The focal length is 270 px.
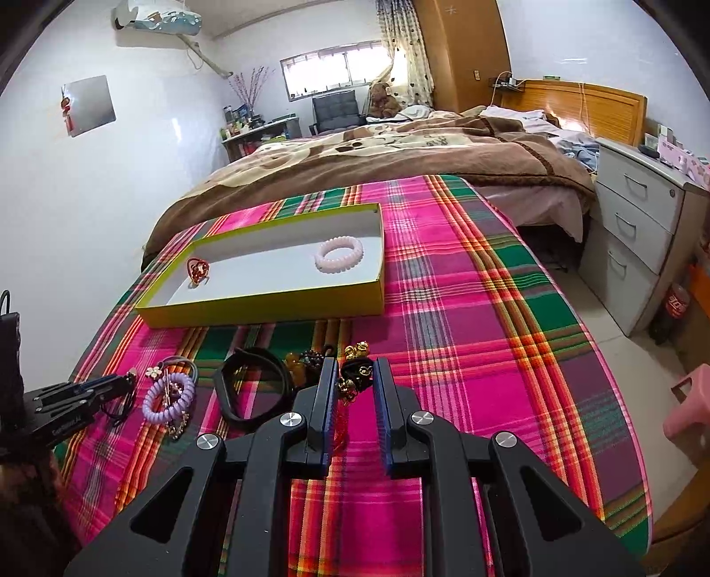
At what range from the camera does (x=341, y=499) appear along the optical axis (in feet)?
0.370

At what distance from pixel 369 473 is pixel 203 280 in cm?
30.1

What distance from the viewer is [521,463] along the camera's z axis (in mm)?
50

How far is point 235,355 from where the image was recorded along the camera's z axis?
0.186 metres

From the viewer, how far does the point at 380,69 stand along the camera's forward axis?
209.7cm

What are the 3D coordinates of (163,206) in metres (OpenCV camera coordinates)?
(-1.350, -0.651, 1.521)

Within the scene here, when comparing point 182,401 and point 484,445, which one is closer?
point 484,445

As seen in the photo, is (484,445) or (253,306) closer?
(484,445)

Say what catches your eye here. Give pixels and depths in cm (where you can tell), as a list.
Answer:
- red knotted bracelet (197, 268)
- pink stool (689, 405)
- yellow-green tray (266, 312): 21.9 cm
- pink bead bracelet (339, 253)
- brown blanket (399, 168): 74.5 cm

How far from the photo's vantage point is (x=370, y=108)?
226.4 centimetres

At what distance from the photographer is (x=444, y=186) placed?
1.307 ft

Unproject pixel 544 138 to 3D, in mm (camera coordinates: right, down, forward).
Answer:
(848, -704, 831)

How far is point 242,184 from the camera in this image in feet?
2.874

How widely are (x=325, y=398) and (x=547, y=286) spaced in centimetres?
21.4

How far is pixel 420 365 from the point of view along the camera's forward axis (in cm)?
17.0

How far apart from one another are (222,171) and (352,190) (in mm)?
982

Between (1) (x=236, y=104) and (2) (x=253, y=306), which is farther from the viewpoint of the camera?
(1) (x=236, y=104)

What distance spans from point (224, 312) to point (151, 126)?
2.130 m
